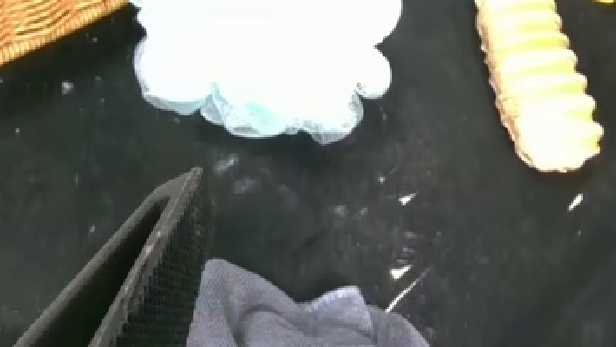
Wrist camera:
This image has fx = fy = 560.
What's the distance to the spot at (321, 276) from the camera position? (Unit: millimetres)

299 mm

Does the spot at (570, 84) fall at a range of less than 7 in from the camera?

no

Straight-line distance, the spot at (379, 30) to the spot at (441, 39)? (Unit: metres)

0.118 m

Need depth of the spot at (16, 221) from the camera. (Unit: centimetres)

27.3 cm

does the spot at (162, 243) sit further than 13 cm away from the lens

no

